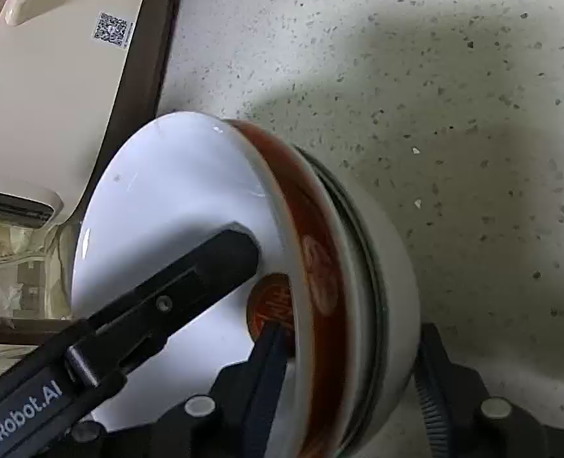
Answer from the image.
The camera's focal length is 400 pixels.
How far away does pixel column 51, row 387 sit from the point where this was shot? Give it in cm. Return JSON.
Answer: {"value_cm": 6.9}
Which object, pixel column 339, row 397 or pixel column 424, row 443, has more distance to the camera? Return JSON.
Answer: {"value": "pixel column 424, row 443"}
Is pixel column 505, row 281 more distant from the camera than 26 centimeters? Return JSON.
Answer: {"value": false}
Along the viewing direction, how far away is pixel column 51, row 137? Give it in cm. Return JSON.
Answer: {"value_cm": 24.0}
Estimate the distance that separates pixel column 505, row 281 and pixel column 51, row 387. Give it in cm. Return JSON.
Answer: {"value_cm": 12.6}
From the camera, how far is pixel column 359, row 284? Give it in cm. Return JSON.
Answer: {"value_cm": 8.5}
Estimate depth: pixel column 106, row 450. Give it in cm. Return JSON.
Answer: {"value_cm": 6.9}
